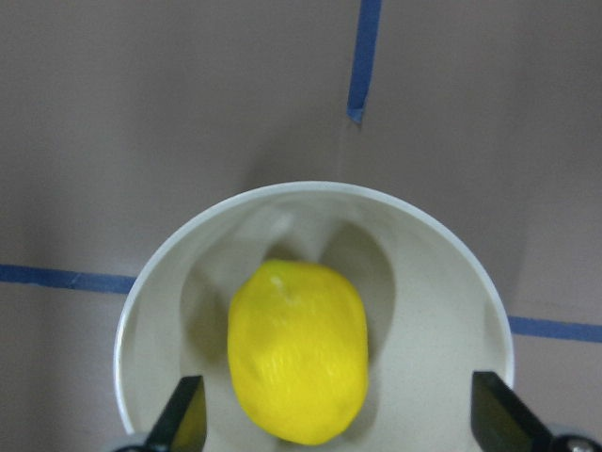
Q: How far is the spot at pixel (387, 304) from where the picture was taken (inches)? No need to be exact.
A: 9 in.
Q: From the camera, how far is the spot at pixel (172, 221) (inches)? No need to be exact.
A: 9 in.
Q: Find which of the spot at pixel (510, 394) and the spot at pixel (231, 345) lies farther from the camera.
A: The spot at pixel (231, 345).
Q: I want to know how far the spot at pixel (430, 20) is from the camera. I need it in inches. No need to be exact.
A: 8 in.
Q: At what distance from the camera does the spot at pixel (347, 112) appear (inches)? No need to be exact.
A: 8 in.
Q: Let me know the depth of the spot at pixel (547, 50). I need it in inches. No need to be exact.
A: 8 in.
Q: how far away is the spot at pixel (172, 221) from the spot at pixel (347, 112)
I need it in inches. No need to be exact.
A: 4 in.
